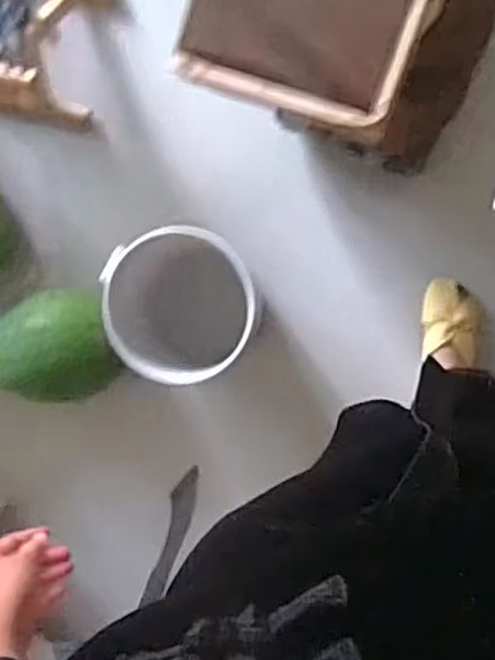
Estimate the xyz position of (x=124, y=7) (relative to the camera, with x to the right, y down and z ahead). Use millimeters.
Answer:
(-219, -574, 1469)

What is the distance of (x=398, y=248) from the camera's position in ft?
4.525

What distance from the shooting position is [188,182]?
1505 millimetres

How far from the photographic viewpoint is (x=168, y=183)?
4.957 ft

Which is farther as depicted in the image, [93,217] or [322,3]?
[93,217]

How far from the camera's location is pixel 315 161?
4.572ft

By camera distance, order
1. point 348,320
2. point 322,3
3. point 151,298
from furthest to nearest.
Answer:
1. point 348,320
2. point 151,298
3. point 322,3

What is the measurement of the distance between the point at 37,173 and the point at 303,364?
0.604m

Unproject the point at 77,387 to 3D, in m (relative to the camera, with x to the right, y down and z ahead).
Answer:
(-0.300, 0.105, 1.390)

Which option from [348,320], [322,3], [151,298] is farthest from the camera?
[348,320]

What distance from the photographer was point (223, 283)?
1339mm

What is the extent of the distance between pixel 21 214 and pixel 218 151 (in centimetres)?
38.5

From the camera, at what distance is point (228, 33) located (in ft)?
2.625

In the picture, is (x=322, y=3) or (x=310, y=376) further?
(x=310, y=376)

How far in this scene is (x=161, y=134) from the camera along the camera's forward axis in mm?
1488

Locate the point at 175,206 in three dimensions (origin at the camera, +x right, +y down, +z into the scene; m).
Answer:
(-0.135, -0.231, 1.520)

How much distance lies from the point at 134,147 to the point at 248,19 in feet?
2.406

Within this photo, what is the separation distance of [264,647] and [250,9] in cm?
69.1

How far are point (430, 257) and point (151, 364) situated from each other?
521mm

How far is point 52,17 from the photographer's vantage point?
4.713 ft

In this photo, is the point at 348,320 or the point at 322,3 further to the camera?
the point at 348,320

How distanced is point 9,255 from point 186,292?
39.0 cm

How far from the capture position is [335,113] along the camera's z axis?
2.416 feet
